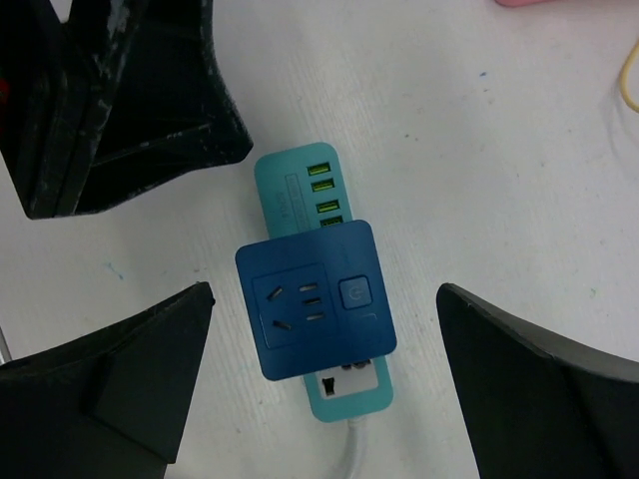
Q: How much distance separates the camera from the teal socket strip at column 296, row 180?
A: Roughly 22.0cm from the viewpoint.
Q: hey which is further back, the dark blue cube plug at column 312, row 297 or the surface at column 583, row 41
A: Probably the surface at column 583, row 41.
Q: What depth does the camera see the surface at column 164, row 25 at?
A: Maybe 8.5cm.
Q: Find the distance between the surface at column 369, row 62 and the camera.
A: That's 24.8cm.
